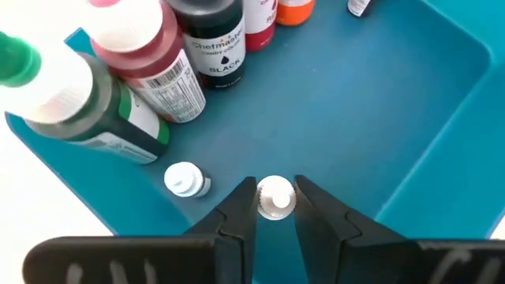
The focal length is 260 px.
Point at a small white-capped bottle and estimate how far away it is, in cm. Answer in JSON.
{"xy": [275, 196], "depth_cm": 9.3}
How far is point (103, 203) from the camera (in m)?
0.111
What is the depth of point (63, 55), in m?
0.077
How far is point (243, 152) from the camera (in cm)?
16.8
